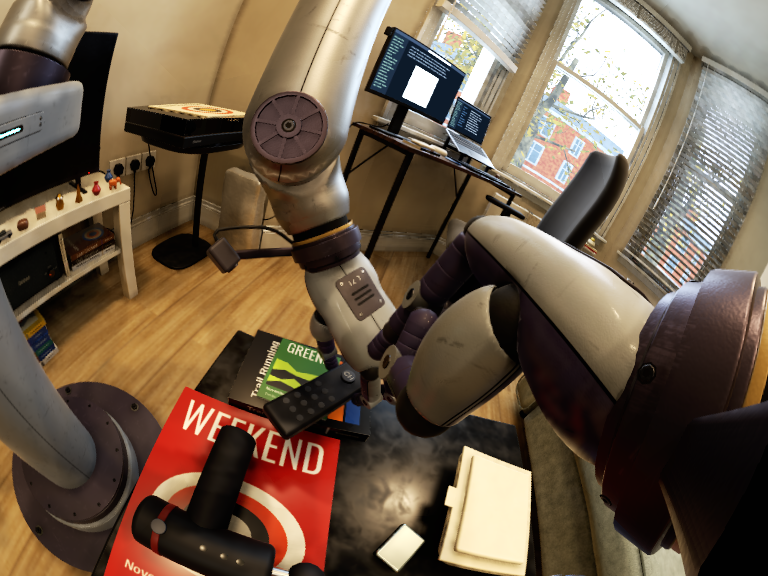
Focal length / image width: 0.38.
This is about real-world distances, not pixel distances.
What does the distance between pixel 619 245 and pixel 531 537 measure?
2.499m

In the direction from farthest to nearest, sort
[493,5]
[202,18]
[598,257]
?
[598,257] → [493,5] → [202,18]

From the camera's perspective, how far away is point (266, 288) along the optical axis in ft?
4.069

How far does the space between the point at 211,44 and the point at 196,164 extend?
65.9cm

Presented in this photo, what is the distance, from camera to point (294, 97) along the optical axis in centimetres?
13.4

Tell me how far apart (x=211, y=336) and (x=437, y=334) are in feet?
3.452

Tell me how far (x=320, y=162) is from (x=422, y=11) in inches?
61.37

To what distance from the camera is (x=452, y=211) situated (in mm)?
2001

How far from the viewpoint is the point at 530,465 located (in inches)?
36.85

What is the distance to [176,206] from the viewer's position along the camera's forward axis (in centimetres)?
124.5

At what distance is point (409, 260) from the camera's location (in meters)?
2.048

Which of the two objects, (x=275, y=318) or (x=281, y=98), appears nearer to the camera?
(x=281, y=98)

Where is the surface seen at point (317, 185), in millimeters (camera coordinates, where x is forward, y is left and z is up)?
(211, 51, 79)

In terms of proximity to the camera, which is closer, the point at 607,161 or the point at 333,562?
the point at 333,562

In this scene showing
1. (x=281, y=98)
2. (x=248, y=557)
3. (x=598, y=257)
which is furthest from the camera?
(x=598, y=257)

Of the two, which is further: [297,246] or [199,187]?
[199,187]

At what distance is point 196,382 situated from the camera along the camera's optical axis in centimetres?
74.9

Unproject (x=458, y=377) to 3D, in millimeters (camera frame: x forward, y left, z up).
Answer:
(83, -22, -27)

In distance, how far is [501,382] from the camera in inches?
3.16

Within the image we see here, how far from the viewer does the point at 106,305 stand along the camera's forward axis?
0.758 metres

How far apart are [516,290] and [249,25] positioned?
5.327 ft

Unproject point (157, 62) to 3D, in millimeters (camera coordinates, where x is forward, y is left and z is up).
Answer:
(657, 906, 902)

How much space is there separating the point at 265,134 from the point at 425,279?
11.9cm
